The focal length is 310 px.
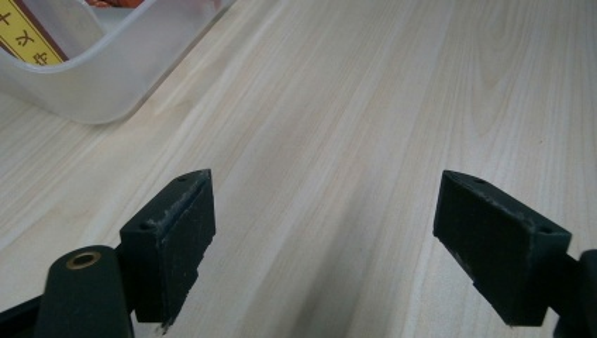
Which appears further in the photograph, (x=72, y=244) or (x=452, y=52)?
(x=452, y=52)

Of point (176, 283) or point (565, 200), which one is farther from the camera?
point (565, 200)

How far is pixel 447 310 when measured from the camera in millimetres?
134

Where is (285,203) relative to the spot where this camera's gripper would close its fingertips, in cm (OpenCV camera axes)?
(-1.6, 1.0, 4.4)

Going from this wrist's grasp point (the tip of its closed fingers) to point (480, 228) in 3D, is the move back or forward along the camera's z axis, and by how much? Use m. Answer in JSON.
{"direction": "back", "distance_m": 0.038}

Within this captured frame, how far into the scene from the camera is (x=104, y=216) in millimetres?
151

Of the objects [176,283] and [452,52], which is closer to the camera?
[176,283]

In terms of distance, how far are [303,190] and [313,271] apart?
0.134ft

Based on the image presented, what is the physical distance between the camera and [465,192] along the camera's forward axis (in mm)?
81

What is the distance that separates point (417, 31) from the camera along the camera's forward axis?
22.3 centimetres

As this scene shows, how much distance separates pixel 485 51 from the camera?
215 millimetres

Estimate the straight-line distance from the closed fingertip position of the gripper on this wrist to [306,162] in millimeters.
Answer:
57

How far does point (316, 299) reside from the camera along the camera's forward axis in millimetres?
136

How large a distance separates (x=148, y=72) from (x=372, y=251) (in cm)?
15.7

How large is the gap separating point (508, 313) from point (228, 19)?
0.23m

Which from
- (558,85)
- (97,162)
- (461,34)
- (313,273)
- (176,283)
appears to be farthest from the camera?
(461,34)

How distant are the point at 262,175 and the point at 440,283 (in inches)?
3.97

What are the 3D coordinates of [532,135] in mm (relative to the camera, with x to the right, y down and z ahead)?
(140, -20, 181)

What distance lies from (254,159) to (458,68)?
0.15 metres

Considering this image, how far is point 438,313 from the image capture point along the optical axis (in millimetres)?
134

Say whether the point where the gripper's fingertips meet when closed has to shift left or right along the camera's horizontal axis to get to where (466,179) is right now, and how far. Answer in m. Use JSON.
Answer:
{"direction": "right", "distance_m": 0.038}

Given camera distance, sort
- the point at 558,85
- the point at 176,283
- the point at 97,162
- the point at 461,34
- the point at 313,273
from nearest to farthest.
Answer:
the point at 176,283 → the point at 313,273 → the point at 97,162 → the point at 558,85 → the point at 461,34

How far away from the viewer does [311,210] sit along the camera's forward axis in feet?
0.51

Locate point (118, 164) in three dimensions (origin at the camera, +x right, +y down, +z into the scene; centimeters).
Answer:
(-9.8, -0.3, 16.5)

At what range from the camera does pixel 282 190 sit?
0.16 m

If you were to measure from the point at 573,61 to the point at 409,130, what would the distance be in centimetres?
14.0

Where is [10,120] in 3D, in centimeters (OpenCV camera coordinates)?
(-16.8, -2.9, 17.7)
